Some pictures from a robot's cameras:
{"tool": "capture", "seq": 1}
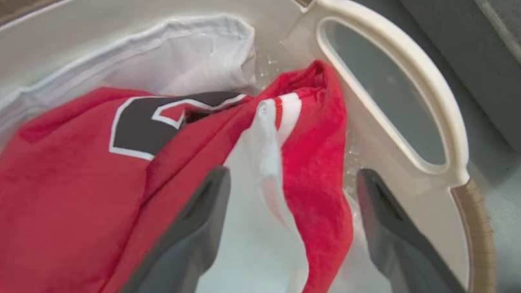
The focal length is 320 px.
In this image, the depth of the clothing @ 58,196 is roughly 14.3 centimetres.
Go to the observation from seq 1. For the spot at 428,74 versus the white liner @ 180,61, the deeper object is the white liner @ 180,61.
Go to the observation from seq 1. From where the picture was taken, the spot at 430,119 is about 14.2 centimetres away.
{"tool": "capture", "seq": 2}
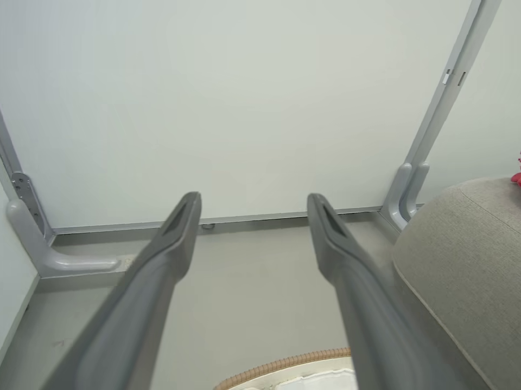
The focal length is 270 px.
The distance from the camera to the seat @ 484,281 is 42.1 centimetres.
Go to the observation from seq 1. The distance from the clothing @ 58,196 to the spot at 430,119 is 17.3 centimetres.
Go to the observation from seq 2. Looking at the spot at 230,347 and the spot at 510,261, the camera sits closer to the spot at 510,261.
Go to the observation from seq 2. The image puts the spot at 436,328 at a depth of 50.8 centimetres.
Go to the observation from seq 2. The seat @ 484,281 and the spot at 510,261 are 4.8 centimetres apart.
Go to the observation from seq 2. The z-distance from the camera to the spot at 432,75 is 64.2 centimetres.
